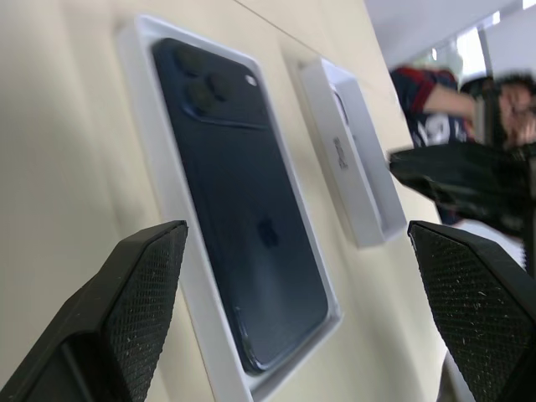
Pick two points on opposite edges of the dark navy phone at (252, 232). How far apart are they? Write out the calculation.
True size ≈ 15.9 cm
Endpoints: (195, 48), (291, 353)
Size in pixels = √((291 − 195)² + (353 − 48)²) = 320 px
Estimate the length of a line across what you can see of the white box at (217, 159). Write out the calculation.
True size ≈ 17.3 cm
Endpoints: (178, 28), (285, 379)
Size in pixels = √((285 − 178)² + (379 − 28)²) = 367 px
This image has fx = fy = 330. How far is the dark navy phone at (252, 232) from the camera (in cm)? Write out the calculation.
Depth = focal length × true size ÷ size in pixels = 330 × 15.9 ÷ 320 = 16.4 cm
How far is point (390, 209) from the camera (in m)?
0.37
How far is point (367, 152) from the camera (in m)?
0.38
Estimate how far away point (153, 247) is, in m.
0.08
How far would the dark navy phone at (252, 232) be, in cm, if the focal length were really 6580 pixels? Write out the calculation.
Depth = focal length × true size ÷ size in pixels = 6580 × 15.9 ÷ 320 = 326.9 cm
